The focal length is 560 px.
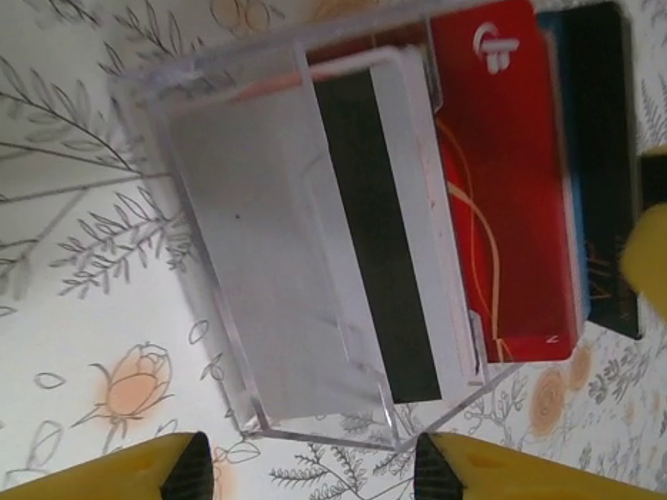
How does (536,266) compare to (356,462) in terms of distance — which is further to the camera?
(356,462)

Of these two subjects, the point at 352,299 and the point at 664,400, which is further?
the point at 664,400

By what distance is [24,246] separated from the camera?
0.380 ft

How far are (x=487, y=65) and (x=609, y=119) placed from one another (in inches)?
1.28

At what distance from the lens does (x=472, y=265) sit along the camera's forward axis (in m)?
0.145

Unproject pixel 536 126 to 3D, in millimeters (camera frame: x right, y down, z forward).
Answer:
(46, -28, 128)

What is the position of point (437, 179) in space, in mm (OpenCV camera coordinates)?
(24, -16, 130)

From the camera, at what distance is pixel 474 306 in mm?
148

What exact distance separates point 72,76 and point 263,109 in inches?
1.69

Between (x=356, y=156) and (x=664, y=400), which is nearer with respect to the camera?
(x=356, y=156)

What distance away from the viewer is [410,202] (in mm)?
125

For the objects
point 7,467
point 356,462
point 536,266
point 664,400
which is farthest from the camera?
point 664,400

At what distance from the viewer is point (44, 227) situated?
0.119m

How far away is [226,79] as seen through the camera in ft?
0.459

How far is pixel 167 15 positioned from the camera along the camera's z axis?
134 millimetres

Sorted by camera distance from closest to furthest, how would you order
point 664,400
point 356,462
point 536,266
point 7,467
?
point 7,467 → point 536,266 → point 356,462 → point 664,400

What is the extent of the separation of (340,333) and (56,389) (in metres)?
0.068

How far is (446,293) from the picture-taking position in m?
0.133

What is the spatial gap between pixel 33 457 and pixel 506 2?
14.4cm

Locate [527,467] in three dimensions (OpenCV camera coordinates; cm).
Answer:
(2.6, 2.9, 7.5)

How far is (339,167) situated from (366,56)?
0.024m

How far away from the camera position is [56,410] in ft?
0.405

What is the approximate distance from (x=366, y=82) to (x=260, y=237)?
0.044 metres
